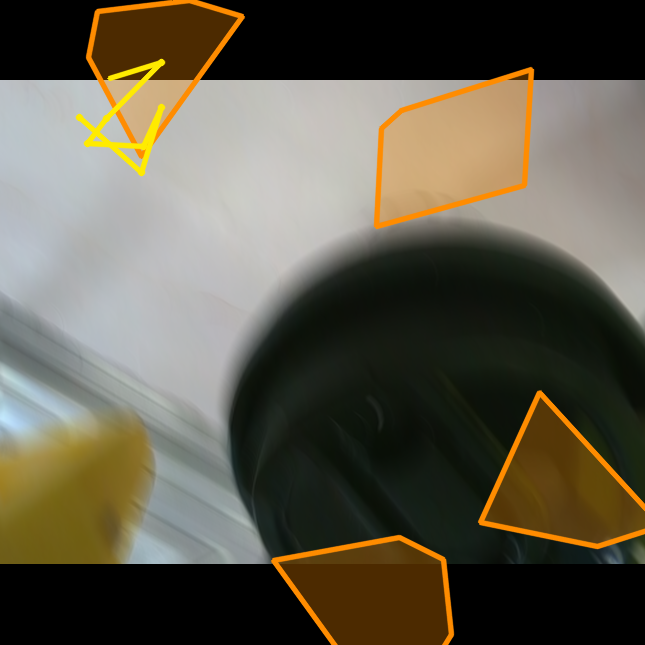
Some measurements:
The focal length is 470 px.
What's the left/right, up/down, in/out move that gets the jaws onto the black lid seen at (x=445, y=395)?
right: 10 millimeters, up: 22 millimeters, back: 10 millimeters
